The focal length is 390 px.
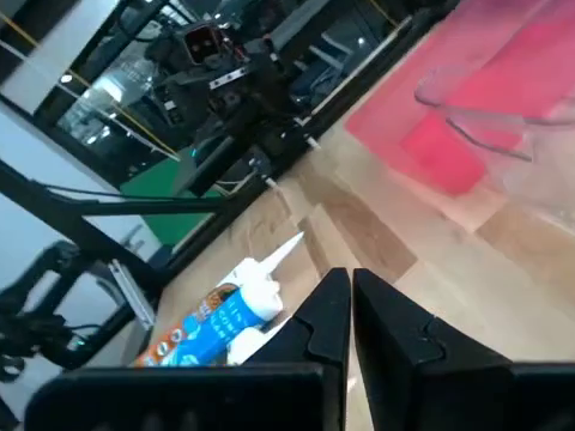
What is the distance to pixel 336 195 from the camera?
0.520 meters

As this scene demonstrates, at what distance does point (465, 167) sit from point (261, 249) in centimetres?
33.0

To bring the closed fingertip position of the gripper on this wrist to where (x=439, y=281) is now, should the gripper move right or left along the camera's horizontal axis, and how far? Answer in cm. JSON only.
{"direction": "right", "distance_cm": 9.8}

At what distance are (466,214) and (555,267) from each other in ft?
0.307

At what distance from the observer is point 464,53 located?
0.471m

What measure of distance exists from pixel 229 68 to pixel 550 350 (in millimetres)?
495

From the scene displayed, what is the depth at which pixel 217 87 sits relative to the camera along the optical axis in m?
0.540

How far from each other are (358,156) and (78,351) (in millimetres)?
719

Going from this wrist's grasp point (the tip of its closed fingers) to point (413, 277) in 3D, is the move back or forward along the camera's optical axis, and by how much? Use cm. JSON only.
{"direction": "forward", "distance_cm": 20.5}

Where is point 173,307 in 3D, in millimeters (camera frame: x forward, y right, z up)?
(694, -198, -160)

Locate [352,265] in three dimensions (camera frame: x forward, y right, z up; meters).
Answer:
(0.386, 0.066, -0.050)

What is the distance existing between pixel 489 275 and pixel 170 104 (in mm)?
428

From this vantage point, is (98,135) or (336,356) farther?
(98,135)

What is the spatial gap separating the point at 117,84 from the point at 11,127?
0.911 m

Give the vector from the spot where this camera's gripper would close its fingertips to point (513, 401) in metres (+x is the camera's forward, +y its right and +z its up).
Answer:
(-0.074, 0.001, 0.002)

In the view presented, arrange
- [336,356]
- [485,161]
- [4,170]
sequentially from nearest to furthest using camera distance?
[336,356]
[485,161]
[4,170]

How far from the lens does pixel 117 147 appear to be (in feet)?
12.202

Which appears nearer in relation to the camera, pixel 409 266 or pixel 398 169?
pixel 409 266

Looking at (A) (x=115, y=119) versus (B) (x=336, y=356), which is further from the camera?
(A) (x=115, y=119)

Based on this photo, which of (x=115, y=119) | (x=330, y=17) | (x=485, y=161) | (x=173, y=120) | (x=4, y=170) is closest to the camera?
(x=485, y=161)

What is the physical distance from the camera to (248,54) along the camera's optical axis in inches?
21.22

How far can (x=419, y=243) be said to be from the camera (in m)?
0.334

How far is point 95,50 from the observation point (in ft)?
12.625

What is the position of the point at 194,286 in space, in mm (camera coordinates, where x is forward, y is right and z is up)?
(685, -159, -123)

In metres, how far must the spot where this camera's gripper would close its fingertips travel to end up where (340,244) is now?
0.322

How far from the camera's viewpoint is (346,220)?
0.453 metres

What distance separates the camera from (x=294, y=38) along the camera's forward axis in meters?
1.051
